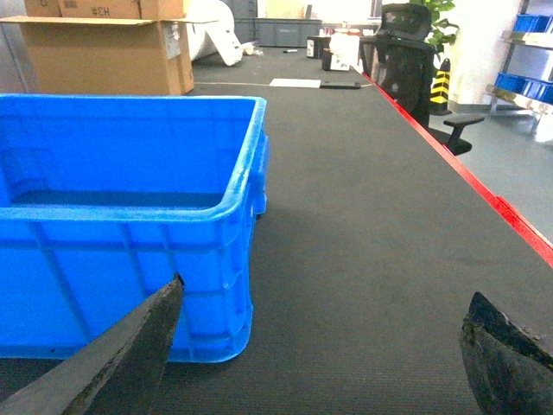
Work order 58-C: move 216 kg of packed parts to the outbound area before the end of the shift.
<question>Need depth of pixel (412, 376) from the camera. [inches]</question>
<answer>About 12.5 inches.</answer>
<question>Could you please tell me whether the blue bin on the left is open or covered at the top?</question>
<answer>The blue bin is open at the top.</answer>
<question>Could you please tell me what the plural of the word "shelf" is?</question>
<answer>Shelves</answer>
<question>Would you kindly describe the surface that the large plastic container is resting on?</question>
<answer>It is resting on a flat, dark grey surface that looks finely ribbed.</answer>
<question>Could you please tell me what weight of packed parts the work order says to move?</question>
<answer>The work order says to move 216 kg of packed parts.</answer>
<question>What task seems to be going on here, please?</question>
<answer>Possibly handling a blue bin</answer>
